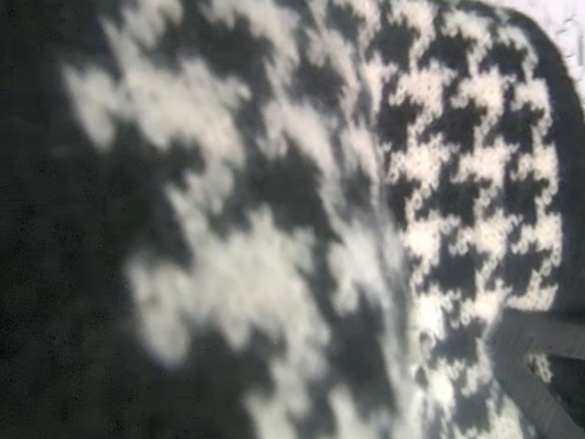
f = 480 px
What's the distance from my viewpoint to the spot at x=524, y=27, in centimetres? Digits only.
18.2
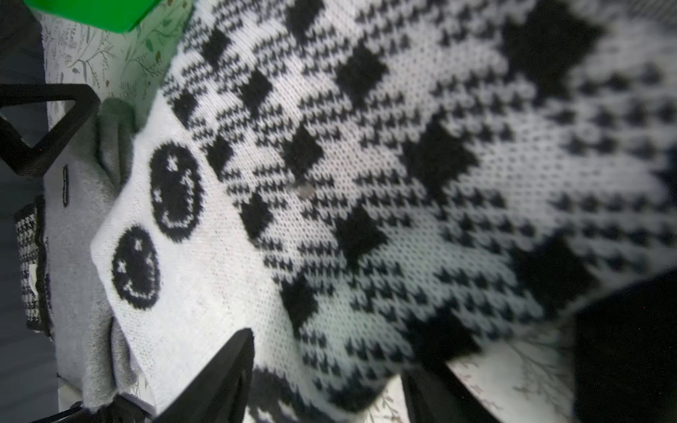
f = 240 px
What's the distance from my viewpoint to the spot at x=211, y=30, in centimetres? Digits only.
12.9
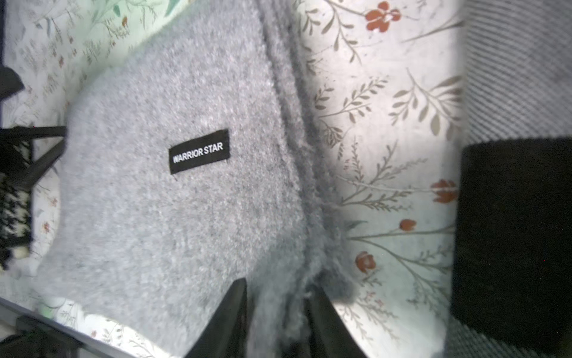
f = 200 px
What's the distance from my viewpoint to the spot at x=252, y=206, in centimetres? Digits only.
11.7
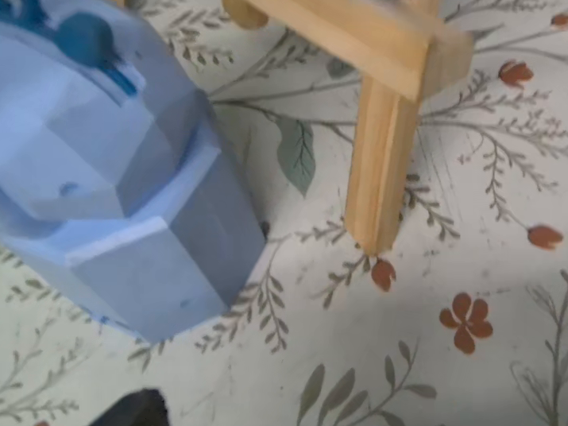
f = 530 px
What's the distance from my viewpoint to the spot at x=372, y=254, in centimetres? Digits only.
19.1
